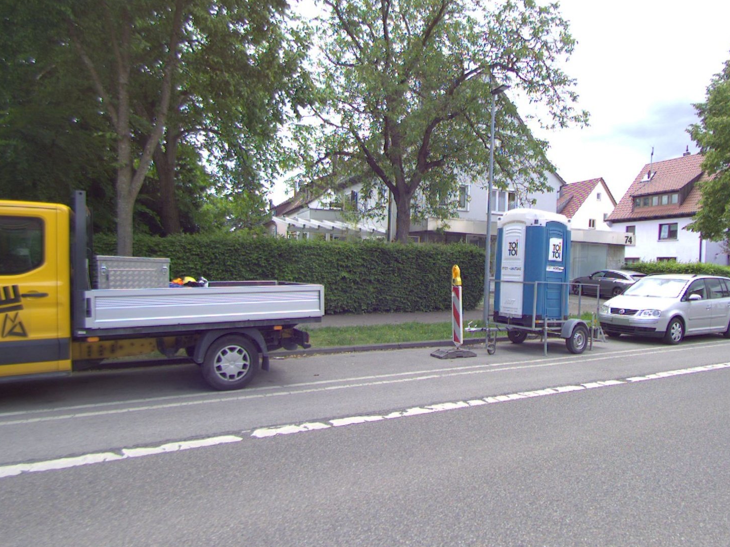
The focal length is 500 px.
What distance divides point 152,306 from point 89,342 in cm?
93

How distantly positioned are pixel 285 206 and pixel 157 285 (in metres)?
44.5

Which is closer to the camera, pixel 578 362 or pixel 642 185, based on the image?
pixel 578 362

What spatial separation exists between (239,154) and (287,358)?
356 inches

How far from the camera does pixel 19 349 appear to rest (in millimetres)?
5500

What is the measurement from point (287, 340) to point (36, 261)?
3121mm

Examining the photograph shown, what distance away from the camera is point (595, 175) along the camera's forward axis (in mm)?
56122

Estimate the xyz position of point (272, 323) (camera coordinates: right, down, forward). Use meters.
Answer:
(-1.21, 0.64, 6.68)

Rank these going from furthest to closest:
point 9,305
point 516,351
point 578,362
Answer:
point 516,351, point 578,362, point 9,305

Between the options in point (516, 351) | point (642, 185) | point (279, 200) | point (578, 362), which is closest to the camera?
point (578, 362)

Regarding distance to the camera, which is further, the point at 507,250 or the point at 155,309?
the point at 507,250

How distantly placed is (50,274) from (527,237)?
765 centimetres

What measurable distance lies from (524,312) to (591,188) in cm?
5299

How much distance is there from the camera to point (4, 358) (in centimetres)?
542

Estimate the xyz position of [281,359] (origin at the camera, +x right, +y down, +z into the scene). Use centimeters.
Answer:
(-136, 137, 829)

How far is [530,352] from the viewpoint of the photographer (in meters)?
9.23

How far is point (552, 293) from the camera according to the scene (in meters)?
9.72

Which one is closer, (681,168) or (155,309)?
(155,309)

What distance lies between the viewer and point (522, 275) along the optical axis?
9.54 meters

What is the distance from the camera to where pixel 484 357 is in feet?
28.6

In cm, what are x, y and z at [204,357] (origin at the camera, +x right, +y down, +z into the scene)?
(-193, 98, 618)

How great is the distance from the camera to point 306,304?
22.1ft

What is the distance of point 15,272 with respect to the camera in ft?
18.0
